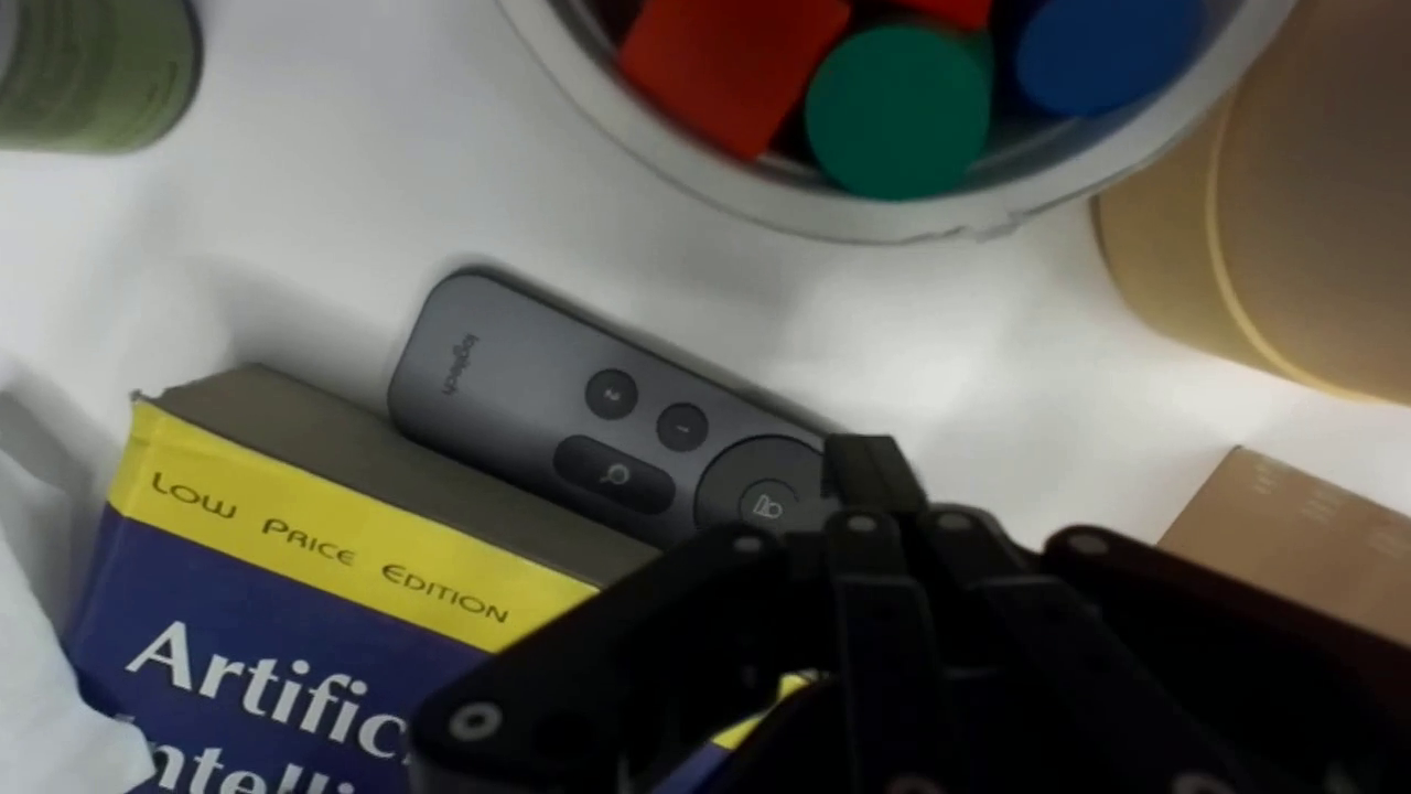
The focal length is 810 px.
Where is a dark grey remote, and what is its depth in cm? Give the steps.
Position in the image: (631, 433)
Endpoints: (580, 513), (653, 352)
Size in the image = √((653 − 580)² + (513 − 352)²) = 177 px
Real size ≈ 4.6 cm
Depth = focal length × real size / size in the image = 810 × 4.6 / 177 = 21.1 cm
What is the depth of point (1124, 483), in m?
0.22
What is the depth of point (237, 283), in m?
0.20
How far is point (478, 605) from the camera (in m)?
0.17
